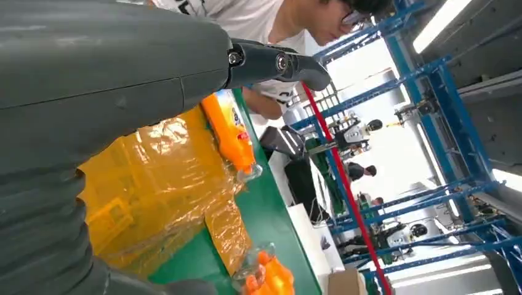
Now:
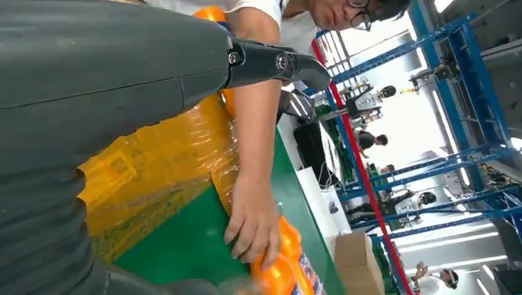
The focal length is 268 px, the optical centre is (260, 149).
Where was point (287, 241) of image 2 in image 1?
[280, 283]
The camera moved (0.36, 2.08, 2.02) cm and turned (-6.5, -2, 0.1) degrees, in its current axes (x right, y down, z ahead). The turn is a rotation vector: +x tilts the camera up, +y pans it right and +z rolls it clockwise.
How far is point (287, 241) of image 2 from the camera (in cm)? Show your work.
Same point in image 1: (280, 283)
Lens distortion: small
Corrected for the turn = (280, 283) rotated by (6.5, 2, -0.1) degrees = (288, 247)
Shift in y = 247 - 241 = 6 px, too small to triangulate
Estimated depth: about 51.9 cm
